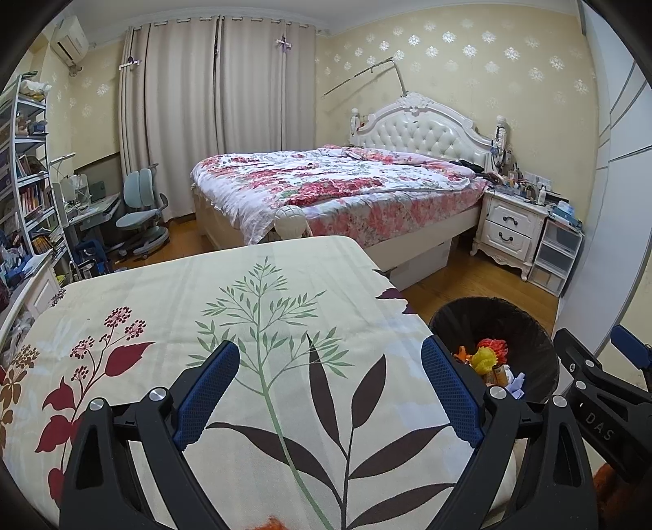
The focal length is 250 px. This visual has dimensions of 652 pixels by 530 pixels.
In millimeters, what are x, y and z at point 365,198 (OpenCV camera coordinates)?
(140, -280, 892)

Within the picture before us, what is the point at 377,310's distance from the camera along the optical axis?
1.062 feet

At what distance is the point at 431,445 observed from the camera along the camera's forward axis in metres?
0.167

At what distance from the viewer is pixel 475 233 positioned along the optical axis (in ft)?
5.652

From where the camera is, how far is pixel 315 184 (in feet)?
2.868

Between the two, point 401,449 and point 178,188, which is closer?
point 401,449

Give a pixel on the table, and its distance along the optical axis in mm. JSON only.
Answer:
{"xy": [285, 285], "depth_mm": 370}

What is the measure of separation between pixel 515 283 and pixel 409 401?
1.798 metres

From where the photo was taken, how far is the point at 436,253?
58.01 inches

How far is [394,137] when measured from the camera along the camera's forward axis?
7.680 feet

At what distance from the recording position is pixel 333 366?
24.6 cm

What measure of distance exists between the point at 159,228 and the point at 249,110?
170.5 centimetres

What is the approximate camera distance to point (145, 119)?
1.741 metres

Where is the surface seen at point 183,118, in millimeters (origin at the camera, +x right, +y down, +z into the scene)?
(-1571, -1689, 2001)

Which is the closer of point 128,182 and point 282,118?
point 128,182

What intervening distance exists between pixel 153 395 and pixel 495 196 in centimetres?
198.9

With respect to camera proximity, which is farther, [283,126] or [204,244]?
[283,126]

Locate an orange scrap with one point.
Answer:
(273,522)

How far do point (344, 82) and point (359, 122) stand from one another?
68.1cm
